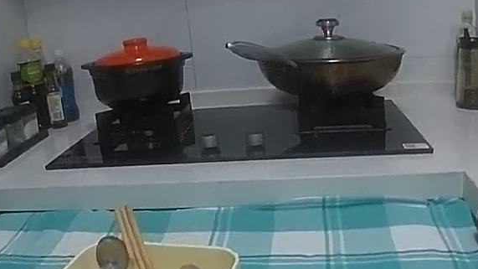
I'm about to grab the red-lidded pot near x=141, y=74. How wide is it? No need to be exact. Write numbers in words.
=> Eight inches.
ok so the spoon near x=113, y=260 and the red-lidded pot near x=141, y=74, which one is further away from the camera in this shot
=> The red-lidded pot.
